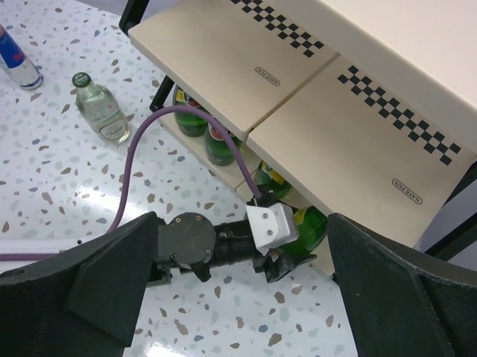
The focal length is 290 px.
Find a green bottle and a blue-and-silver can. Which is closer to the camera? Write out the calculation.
Green bottle: at (265, 175), depth ≈ 46.4 cm
Blue-and-silver can: at (16, 63), depth ≈ 56.3 cm
Comparison: 46.4 < 56.3
Answer: green bottle
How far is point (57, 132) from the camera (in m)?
0.597
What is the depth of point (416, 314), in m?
0.071
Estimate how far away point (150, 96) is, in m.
0.644
